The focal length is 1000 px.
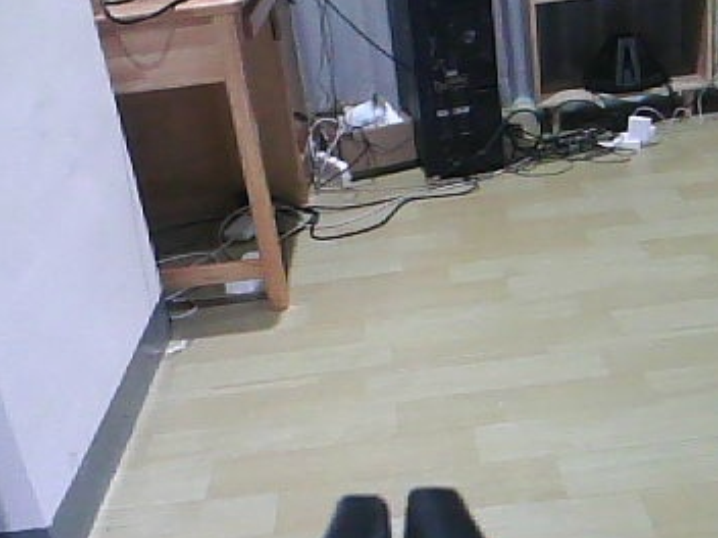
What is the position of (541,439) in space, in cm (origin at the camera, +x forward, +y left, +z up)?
(176.5, -32.2, -30.2)

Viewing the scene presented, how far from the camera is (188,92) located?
3013mm

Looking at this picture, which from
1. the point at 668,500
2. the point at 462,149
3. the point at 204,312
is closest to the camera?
the point at 668,500

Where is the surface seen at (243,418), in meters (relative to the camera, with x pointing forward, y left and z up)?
(1.979, 0.226, -0.295)

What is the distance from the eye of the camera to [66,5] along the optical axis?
195.7cm

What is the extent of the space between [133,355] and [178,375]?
144mm

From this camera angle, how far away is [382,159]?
3.282 m

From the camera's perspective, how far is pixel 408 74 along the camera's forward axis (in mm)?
3183

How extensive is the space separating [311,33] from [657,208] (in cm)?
156.7

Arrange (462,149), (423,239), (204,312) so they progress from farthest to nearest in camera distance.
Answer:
(462,149) > (423,239) > (204,312)

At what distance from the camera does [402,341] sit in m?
2.196

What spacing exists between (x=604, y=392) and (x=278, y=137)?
1.499 meters

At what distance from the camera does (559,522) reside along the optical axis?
1.543 meters

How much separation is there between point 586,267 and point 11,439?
4.664 ft

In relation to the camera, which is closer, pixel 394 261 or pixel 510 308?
pixel 510 308

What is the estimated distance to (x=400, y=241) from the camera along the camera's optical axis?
8.991ft

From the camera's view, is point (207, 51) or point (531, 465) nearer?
point (531, 465)

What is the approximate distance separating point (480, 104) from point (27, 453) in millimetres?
1962

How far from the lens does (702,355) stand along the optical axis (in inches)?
76.96

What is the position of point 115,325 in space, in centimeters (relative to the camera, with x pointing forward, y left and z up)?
(198.7, 47.4, -11.1)

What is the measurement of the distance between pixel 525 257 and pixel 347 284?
0.451 metres

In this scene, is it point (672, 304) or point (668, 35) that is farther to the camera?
point (668, 35)

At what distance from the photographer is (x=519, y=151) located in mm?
3315
